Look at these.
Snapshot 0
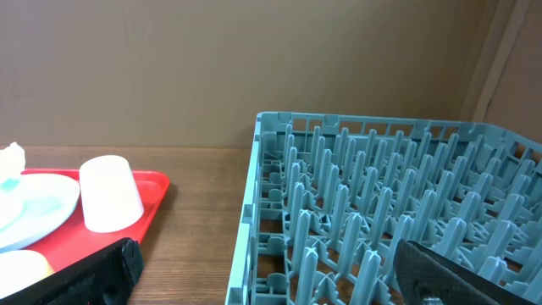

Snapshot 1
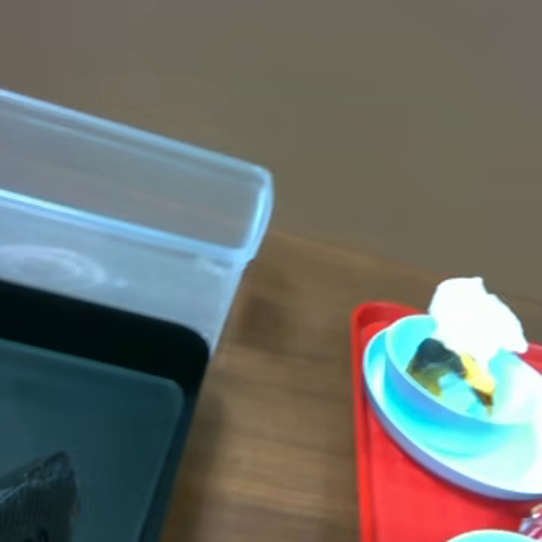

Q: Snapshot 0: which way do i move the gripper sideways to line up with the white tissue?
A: Left
